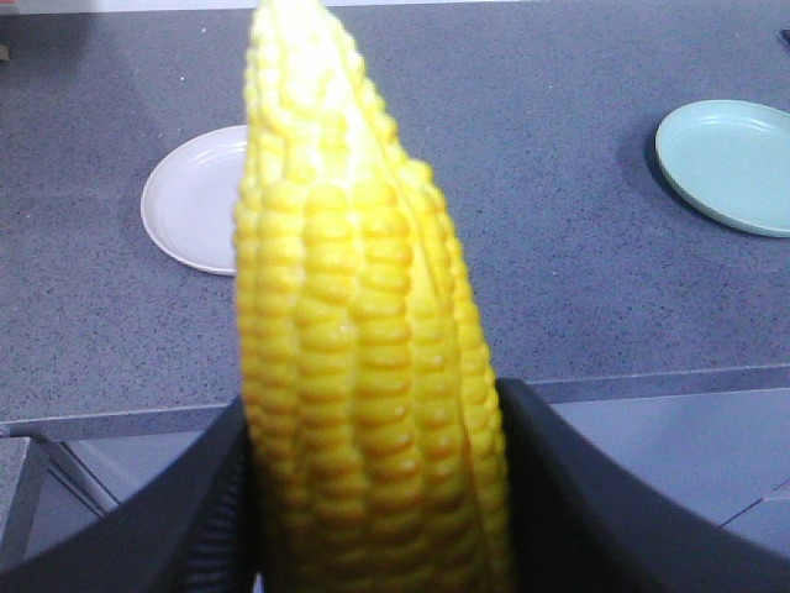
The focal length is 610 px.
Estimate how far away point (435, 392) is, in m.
0.093
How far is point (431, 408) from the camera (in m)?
0.092
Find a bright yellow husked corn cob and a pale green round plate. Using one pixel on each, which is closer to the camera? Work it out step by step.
Bright yellow husked corn cob: at (372, 402), depth ≈ 9.0 cm
Pale green round plate: at (722, 151), depth ≈ 65.5 cm
Comparison: 9.0 < 65.5
Answer: bright yellow husked corn cob
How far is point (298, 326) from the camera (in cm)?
9.1
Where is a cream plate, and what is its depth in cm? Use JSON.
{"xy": [190, 192], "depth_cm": 60.8}
